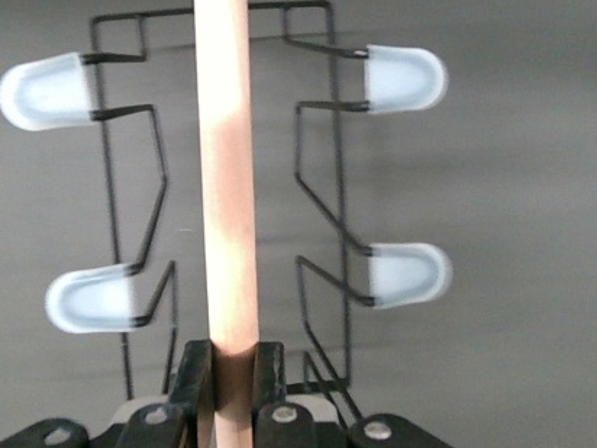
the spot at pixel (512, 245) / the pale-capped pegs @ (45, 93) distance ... 0.370 metres
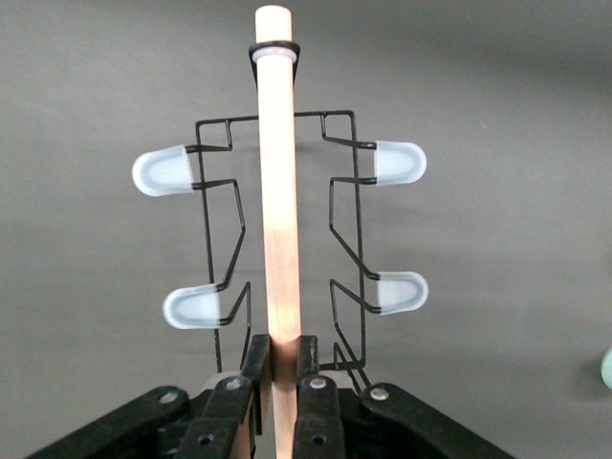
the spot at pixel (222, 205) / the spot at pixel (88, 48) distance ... 0.202 metres
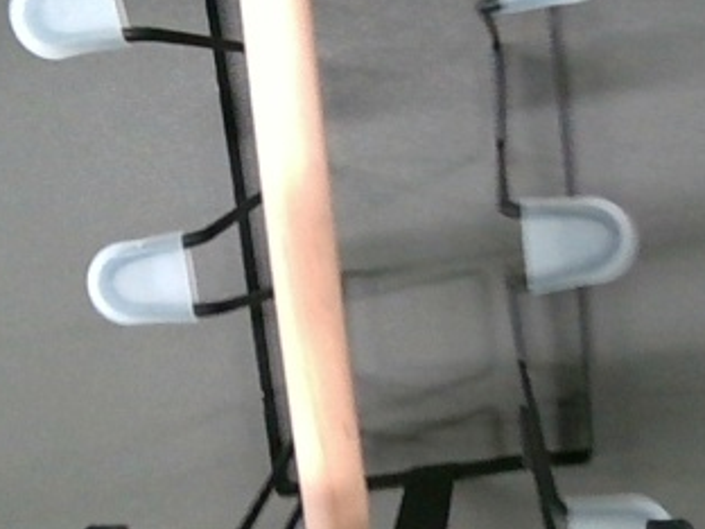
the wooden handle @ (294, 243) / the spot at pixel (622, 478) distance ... 0.233 metres
